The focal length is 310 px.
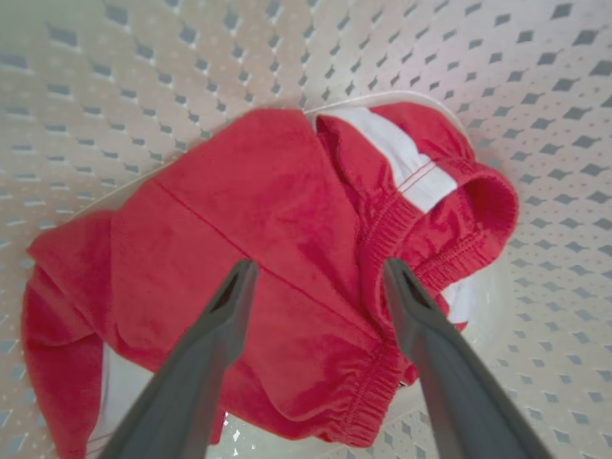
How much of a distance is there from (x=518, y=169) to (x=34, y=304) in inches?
9.67

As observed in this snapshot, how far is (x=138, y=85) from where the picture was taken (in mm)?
111

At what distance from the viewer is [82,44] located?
0.279ft

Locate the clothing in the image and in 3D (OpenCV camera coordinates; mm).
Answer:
(262, 210), at (-21, -9, 153)

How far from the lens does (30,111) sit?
97 mm

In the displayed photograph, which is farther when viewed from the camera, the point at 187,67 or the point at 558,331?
the point at 558,331

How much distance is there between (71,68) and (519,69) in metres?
0.16

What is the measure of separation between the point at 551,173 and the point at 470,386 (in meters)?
0.12

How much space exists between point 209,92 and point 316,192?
65 mm

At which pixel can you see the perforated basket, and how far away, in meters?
(606, 128), 0.108 meters

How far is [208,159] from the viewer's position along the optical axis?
152 mm

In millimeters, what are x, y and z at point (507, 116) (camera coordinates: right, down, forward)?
(92, -52, 141)

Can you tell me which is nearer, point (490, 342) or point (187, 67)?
point (187, 67)

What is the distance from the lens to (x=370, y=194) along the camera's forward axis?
15.4 cm

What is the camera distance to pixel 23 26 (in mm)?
72

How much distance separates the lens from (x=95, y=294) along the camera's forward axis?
5.70 inches

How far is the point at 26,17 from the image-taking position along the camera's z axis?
70mm

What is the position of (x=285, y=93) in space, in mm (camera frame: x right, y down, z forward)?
(-10, -67, 156)

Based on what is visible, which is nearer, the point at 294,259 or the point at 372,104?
the point at 294,259
